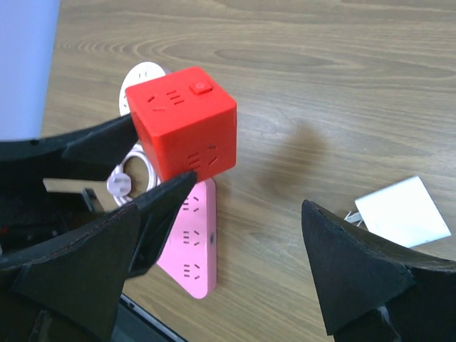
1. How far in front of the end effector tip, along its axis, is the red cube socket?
57 millimetres.
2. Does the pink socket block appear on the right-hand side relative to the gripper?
No.
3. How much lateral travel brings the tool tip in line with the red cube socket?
Left 22 millimetres.
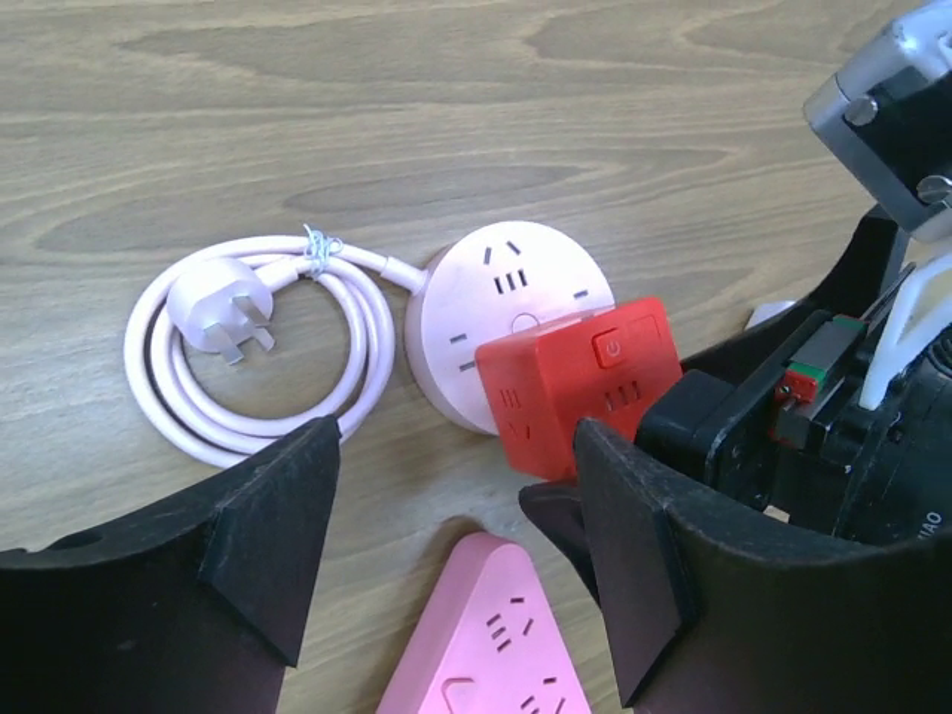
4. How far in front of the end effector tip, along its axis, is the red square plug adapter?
53 millimetres.
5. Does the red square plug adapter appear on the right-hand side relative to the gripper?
Yes.
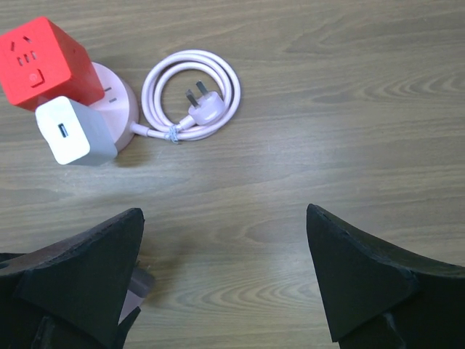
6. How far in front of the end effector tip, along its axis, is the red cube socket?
141 millimetres.
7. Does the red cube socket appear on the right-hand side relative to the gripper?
No.
